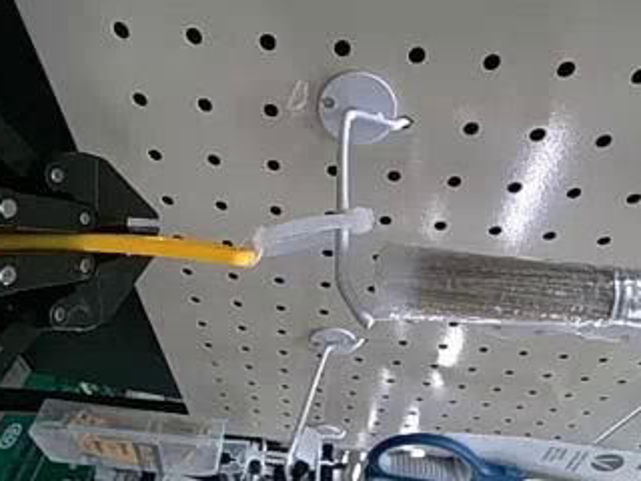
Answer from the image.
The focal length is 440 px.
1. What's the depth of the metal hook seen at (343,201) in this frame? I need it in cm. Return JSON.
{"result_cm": 15}
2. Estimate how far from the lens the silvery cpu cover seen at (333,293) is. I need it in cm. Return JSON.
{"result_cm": null}
